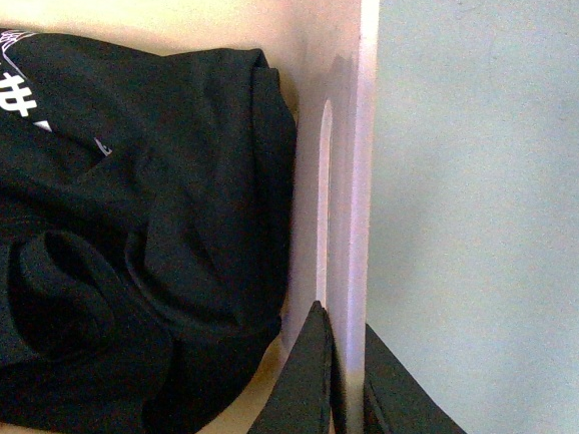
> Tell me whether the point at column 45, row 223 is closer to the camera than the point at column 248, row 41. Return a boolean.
False
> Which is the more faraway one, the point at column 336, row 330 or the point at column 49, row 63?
The point at column 49, row 63
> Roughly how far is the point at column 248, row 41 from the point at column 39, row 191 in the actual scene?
15.9 centimeters
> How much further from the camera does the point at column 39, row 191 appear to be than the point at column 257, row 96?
4.0 centimeters
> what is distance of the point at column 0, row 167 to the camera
24.6 centimeters
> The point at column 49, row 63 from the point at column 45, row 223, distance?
9.6 centimeters
